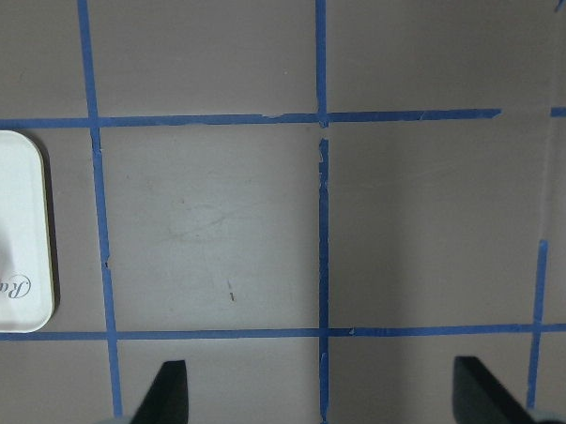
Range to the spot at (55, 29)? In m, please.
0.443 m.
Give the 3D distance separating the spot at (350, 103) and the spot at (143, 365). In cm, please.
37.8 cm.
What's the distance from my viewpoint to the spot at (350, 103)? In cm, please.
45.2 cm.
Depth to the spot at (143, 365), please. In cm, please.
50.7 cm.
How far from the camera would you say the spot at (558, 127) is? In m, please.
0.454 m.
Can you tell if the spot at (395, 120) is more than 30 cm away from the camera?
Yes.
